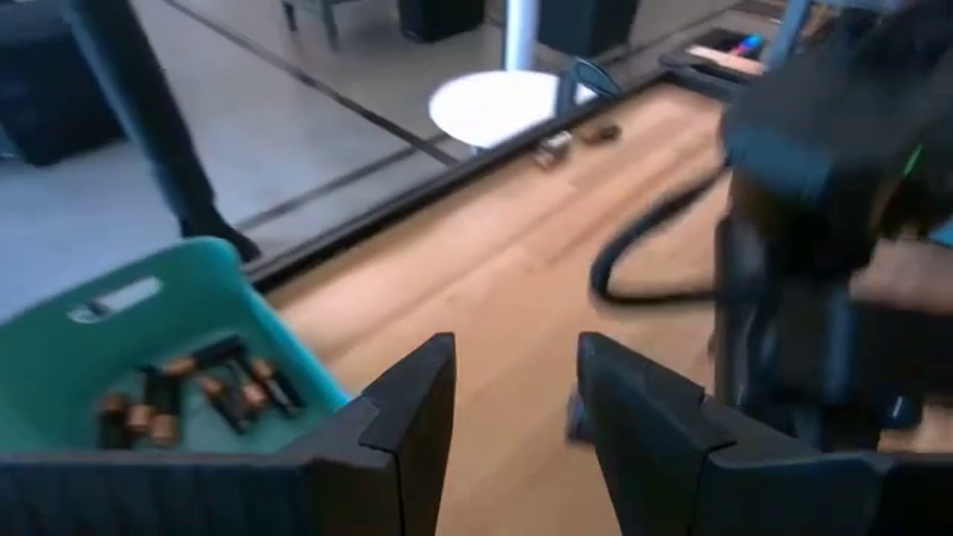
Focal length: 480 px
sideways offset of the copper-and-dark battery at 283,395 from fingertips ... 13.6cm to the left.
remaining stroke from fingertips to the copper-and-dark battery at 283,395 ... 16.5cm.
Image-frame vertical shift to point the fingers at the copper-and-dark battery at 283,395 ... Down.
